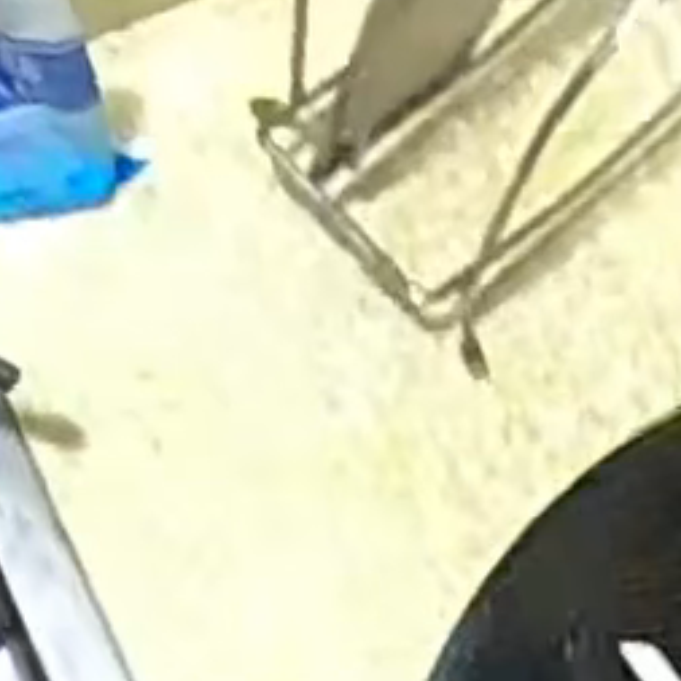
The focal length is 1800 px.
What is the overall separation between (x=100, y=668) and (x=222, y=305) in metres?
0.126

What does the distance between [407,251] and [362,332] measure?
32 mm

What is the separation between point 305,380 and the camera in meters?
0.597

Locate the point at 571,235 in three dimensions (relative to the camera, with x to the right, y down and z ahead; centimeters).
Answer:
(7.9, -3.6, 61.4)

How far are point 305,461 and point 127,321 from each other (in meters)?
0.076

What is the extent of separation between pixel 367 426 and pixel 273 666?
84mm

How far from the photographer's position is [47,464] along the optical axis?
57.9cm

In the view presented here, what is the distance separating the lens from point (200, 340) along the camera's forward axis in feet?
1.965

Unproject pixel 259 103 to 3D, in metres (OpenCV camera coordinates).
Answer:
(-0.028, -0.081, 0.616)

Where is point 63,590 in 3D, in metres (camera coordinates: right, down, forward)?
(-0.089, 0.080, 0.573)

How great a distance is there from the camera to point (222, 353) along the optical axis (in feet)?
1.965

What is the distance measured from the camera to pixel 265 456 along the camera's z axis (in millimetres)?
591

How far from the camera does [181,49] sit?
625 mm

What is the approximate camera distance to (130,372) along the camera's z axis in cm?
59.3

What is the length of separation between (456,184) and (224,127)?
3.24 inches

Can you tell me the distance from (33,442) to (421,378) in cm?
12.8

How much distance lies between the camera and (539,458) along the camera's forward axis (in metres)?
0.584

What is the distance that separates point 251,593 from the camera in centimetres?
57.8
